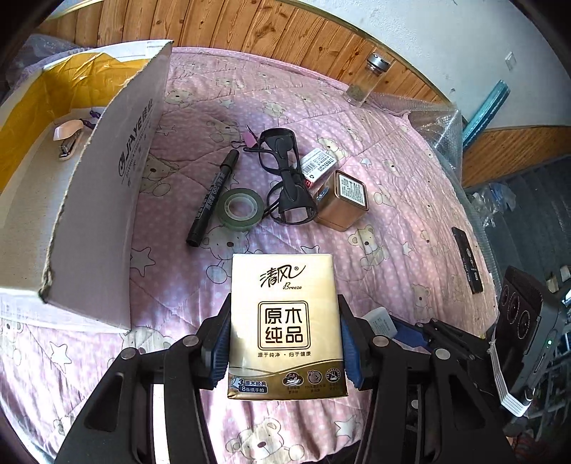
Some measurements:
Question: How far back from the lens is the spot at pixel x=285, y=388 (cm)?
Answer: 7.9 centimeters.

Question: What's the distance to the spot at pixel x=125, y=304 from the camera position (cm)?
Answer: 13.1 centimeters.

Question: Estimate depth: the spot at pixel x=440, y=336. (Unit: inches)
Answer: 5.7 inches.

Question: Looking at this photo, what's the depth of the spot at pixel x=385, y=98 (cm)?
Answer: 61.2 centimeters.

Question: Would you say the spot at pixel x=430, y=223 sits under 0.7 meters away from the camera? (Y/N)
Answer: Y.

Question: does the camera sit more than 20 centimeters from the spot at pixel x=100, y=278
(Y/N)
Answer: N.

